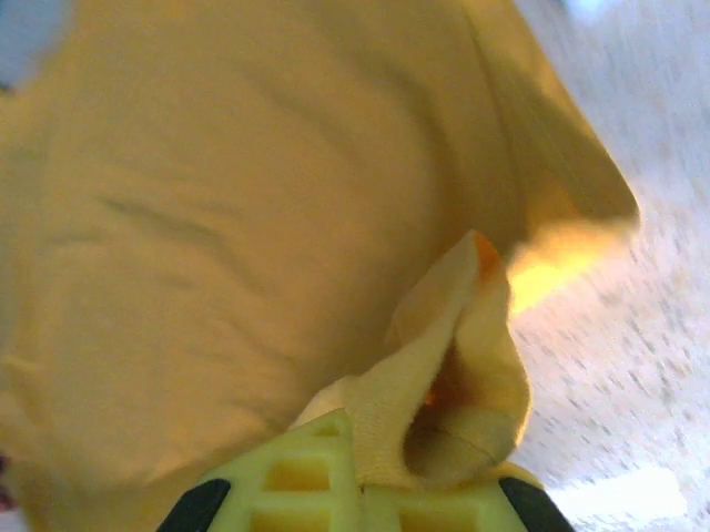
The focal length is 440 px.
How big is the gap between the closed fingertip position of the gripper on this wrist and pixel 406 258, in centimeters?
13.8

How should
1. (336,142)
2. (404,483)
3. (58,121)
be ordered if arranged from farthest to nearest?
1. (58,121)
2. (336,142)
3. (404,483)

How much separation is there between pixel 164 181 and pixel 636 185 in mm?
291

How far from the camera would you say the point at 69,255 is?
39.1cm

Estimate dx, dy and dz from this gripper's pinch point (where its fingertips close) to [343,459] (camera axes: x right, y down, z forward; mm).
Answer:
(-4, -4, -24)

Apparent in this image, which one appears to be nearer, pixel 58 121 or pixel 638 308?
pixel 638 308

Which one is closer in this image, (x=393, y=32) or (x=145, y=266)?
(x=393, y=32)

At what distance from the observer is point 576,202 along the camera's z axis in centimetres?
18.0

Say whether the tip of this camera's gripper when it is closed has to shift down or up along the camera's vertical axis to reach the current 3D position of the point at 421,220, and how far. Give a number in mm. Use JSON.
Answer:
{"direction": "up", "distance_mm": 60}

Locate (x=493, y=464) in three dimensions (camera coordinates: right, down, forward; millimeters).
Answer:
(21, 30, 66)

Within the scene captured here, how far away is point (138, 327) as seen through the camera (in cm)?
34.5

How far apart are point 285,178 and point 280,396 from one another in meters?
0.135

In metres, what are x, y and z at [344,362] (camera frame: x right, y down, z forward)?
(-0.007, 0.053, 0.247)

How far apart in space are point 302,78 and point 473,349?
0.711 feet

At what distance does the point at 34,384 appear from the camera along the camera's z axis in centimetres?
44.2

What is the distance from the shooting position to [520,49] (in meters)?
0.188

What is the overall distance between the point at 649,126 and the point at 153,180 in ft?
1.008

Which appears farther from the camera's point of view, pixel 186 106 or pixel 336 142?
pixel 186 106

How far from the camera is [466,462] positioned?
0.220ft

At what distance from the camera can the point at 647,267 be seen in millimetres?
171

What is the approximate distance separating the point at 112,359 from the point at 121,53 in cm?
24.8

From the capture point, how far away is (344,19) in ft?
0.755

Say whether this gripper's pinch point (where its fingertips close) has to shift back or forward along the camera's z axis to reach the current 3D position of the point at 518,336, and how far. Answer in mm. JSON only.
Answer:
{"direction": "forward", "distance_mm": 105}

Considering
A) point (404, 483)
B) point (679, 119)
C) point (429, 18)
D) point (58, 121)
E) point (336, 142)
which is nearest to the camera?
point (404, 483)

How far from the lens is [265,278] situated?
272 mm

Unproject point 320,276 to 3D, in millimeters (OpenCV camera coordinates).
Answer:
(-21, 4, 251)

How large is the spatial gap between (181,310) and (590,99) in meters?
0.282
